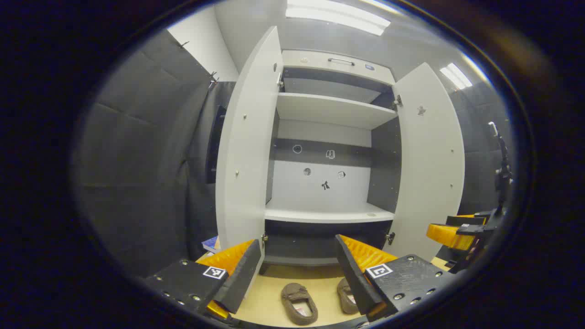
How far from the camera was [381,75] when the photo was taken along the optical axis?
0.455 metres

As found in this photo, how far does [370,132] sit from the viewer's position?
0.732 meters

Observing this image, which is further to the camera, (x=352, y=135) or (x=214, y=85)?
(x=214, y=85)

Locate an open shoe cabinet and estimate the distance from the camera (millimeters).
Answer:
[329, 136], 738 millimeters

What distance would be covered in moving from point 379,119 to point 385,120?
0.109 feet

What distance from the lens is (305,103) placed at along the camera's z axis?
54.0 cm

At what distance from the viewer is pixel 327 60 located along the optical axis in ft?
1.528

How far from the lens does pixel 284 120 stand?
73.5 cm

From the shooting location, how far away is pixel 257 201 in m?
0.359

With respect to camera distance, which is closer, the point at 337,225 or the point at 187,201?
the point at 337,225

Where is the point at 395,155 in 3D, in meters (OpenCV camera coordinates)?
(0.409, -0.047, 0.483)

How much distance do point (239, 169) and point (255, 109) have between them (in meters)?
0.140

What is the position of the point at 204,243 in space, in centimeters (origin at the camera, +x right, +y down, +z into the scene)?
(-44.6, 44.2, 53.3)

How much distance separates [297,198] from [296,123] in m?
0.438

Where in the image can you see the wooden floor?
(269,297)

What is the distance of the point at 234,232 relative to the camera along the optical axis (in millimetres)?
200

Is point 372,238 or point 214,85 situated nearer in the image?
point 372,238

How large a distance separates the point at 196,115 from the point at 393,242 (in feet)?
5.327

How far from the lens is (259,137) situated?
0.329m
